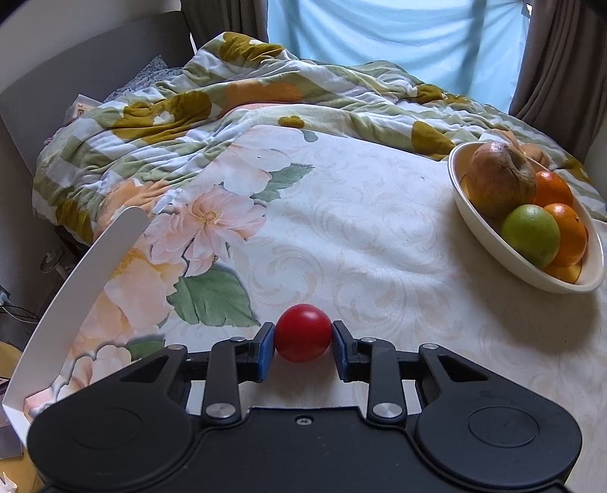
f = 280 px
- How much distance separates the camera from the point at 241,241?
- Estimated at 0.207 m.
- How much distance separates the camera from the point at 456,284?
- Estimated at 0.181 m.
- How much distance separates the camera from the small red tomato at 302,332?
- Estimated at 0.130 m.
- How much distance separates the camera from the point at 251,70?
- Estimated at 0.761 m.
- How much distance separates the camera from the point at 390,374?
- Estimated at 0.077 m.
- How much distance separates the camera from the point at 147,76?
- Estimated at 0.857 m.
